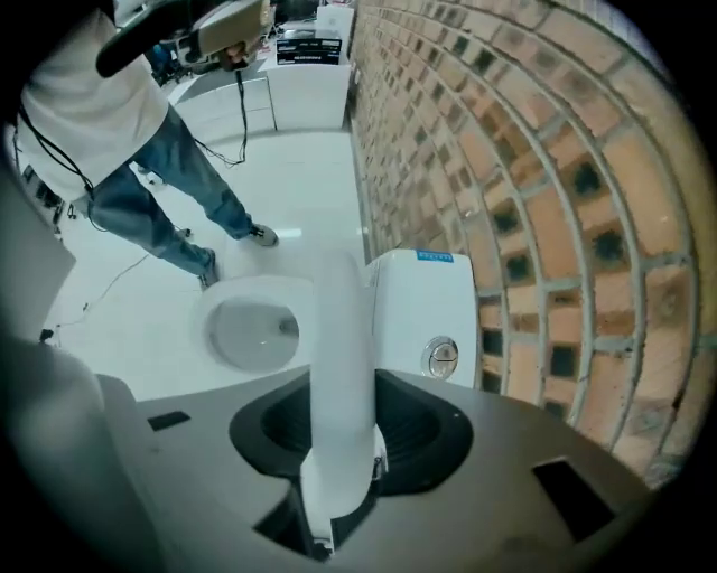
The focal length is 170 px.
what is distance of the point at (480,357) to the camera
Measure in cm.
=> ~25.1 cm
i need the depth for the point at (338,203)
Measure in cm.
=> ~97.4 cm
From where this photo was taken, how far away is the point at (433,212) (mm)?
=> ~360 mm
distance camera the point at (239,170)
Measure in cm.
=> ~88.8 cm
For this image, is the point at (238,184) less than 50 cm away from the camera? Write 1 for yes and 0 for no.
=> 0
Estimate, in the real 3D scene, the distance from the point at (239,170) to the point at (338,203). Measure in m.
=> ~0.737 m
